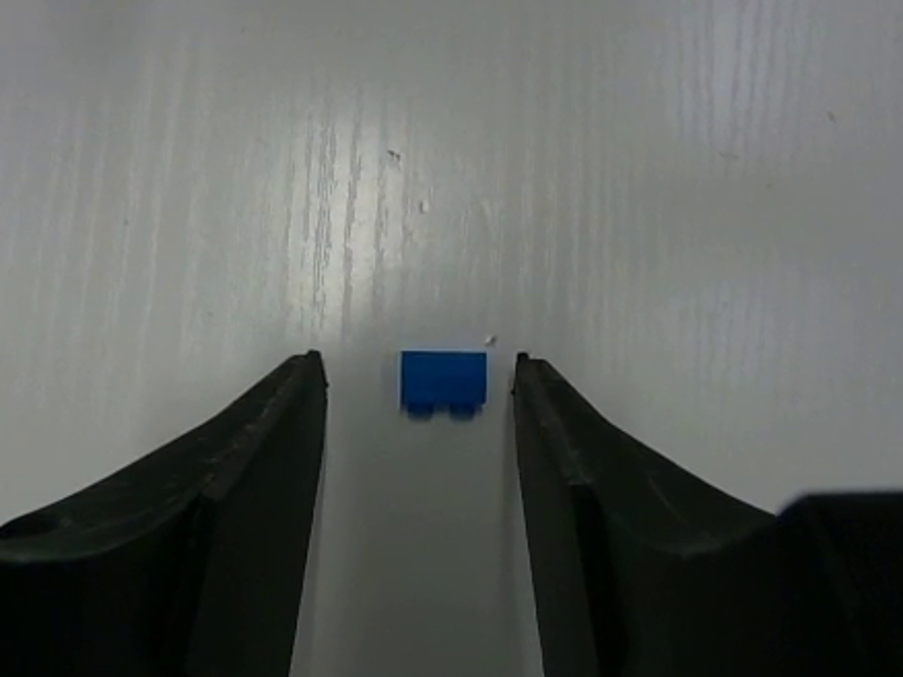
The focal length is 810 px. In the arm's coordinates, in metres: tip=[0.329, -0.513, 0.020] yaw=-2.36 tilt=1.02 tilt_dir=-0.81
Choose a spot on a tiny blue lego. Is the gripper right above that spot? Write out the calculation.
Tiny blue lego: pixel (438, 380)
Going straight down, the gripper lands at: (416, 377)
Offset right in the image ≈ 0.004 m
Offset up in the image ≈ 0.000 m
Image right, in the arm's axes = (cos(yaw), sin(yaw)) = (cos(-2.36), sin(-2.36)) = (-0.710, -0.704)
Image up, in the arm's axes = (-sin(yaw), cos(yaw)) = (0.704, -0.710)
Move = offset right × image right + offset up × image up = 0.004 × (-0.710, -0.704) + 0.000 × (0.704, -0.710) = (-0.003, -0.003) m
Target = tip + move = (0.329, -0.513) + (-0.003, -0.003) = (0.326, -0.516) m
Length of the move = √((-0.003)² + (-0.003)²) = 0.004 m
Lined up (within 0.02 m)? 0.004 < 0.02, so yes
